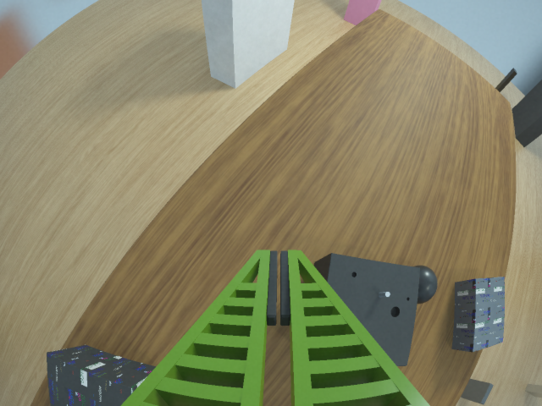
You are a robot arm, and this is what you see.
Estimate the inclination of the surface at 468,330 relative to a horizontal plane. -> about 90 degrees
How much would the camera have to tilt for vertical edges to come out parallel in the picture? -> about 69 degrees
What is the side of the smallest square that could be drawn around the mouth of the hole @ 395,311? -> about 1.3 cm
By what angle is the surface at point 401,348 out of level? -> about 0 degrees
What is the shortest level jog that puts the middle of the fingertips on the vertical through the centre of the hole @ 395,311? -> about 15.7 cm
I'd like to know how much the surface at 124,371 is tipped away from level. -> about 90 degrees
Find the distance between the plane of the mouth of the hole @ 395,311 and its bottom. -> about 0.9 cm
